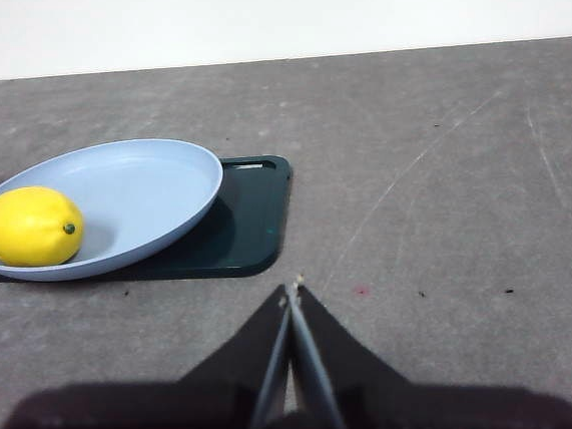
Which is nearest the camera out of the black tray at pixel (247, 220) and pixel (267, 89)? the black tray at pixel (247, 220)
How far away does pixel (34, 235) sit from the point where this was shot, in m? 0.295m
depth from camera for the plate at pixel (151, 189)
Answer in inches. 16.0in
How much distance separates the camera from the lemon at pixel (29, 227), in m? 0.295m
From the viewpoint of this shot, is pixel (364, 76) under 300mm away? no
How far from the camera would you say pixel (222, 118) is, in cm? 55.3cm
